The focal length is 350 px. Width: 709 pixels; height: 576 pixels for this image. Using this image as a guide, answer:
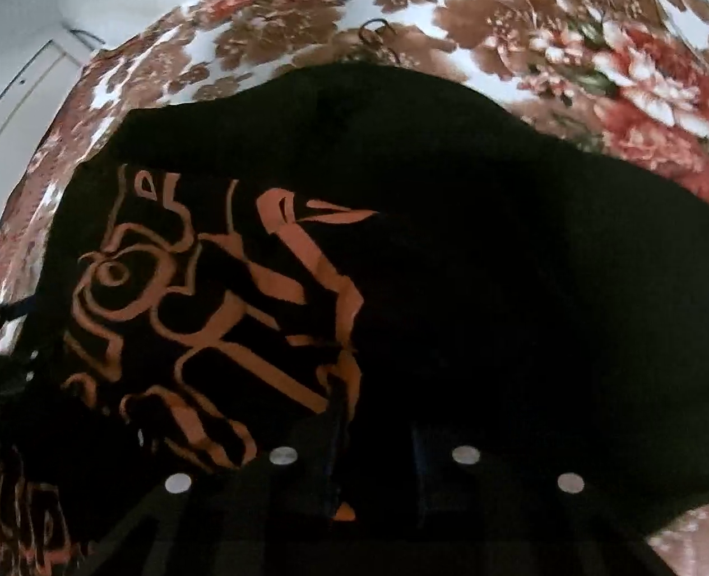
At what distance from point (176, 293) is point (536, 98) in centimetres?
32.6

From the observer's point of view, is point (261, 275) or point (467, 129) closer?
point (261, 275)

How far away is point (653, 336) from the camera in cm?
13.8

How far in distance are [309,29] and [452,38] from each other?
0.653ft

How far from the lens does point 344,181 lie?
20.4 centimetres

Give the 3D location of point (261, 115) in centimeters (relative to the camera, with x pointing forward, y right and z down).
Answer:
(22.3, -6.9, -12.6)

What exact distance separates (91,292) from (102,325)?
3.2cm

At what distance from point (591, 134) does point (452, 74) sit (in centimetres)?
14.0

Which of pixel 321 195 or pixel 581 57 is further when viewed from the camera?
pixel 581 57

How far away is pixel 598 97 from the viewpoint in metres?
0.230

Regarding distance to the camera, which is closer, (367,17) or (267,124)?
(267,124)

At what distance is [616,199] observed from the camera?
16.9cm

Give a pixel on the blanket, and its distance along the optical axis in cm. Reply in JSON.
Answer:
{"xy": [629, 92], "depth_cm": 22.2}

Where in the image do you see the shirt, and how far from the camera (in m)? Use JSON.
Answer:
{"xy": [489, 293], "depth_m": 0.155}

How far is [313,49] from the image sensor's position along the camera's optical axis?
1.148 feet

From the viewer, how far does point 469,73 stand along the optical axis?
0.271 metres

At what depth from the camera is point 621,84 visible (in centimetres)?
22.6

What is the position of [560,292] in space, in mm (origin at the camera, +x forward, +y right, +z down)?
(158, 108, 1)

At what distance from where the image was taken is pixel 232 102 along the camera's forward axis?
24.0 cm
